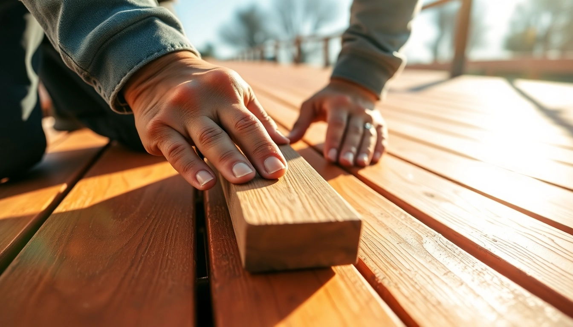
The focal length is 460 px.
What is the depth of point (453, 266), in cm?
31.6
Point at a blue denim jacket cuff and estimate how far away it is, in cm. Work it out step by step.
Position in the image: (132, 56)
Edge pixels: (96, 87), (170, 26)
Span in pixels = √((170 − 96)² + (87 − 26)²) = 96 px
Real span ≈ 8.5 cm
Depth = focal length × real span / span in pixels = 460 × 8.5 / 96 = 40.7 cm
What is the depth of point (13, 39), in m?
0.544
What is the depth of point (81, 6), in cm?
39.8
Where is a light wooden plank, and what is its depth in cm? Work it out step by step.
Position in the image: (292, 220)
Edge pixels: (227, 202), (359, 239)
Span in pixels = √((359 − 227)² + (239 − 202)²) = 137 px
Real span ≈ 9.0 cm
Depth = focal length × real span / span in pixels = 460 × 9.0 / 137 = 30.2 cm
